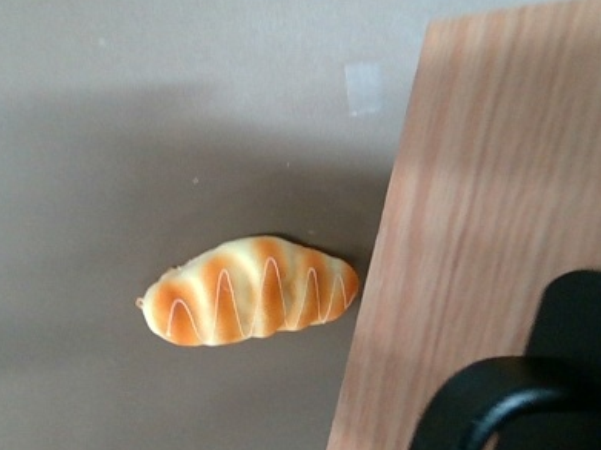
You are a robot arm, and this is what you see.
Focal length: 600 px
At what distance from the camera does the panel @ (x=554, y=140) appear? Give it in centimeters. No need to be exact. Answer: 14 cm.
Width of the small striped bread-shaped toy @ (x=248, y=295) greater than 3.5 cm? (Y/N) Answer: Y.
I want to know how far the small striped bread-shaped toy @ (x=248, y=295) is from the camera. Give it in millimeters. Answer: 345 mm.
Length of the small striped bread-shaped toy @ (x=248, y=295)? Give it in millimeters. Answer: 136 mm.
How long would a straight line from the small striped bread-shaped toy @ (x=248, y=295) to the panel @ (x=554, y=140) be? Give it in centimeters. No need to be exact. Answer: 22 cm.
